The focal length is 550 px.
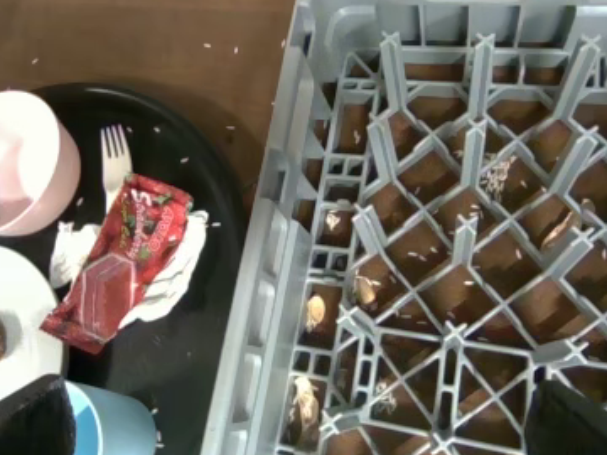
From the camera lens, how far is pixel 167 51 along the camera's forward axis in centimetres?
47.0

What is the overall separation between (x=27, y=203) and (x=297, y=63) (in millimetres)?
246

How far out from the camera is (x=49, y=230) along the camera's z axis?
0.443 metres

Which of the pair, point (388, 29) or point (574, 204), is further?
point (388, 29)

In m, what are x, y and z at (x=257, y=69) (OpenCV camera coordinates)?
(-0.038, -0.129, 0.443)

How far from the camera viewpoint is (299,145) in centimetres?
34.0

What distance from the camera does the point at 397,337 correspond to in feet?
1.135

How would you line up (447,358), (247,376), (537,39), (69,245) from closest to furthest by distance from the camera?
(247,376) < (447,358) < (537,39) < (69,245)

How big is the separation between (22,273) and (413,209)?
11.92 inches

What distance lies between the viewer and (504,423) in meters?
0.319

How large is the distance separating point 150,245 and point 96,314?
61 mm

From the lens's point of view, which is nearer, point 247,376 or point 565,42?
point 247,376

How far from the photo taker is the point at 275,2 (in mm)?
459

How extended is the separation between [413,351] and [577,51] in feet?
0.641

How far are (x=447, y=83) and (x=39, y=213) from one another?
324 mm

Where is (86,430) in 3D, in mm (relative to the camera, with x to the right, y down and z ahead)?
(-122, 114, 308)

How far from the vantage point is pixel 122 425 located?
1.063 feet

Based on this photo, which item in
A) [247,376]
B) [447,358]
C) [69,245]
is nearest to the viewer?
[247,376]

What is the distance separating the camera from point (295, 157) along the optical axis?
339mm

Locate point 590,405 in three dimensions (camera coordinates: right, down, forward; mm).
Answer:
(42, 26, 82)

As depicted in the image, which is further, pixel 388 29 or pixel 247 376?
pixel 388 29

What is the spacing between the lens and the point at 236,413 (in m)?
0.290

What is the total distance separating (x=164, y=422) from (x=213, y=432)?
12.0cm
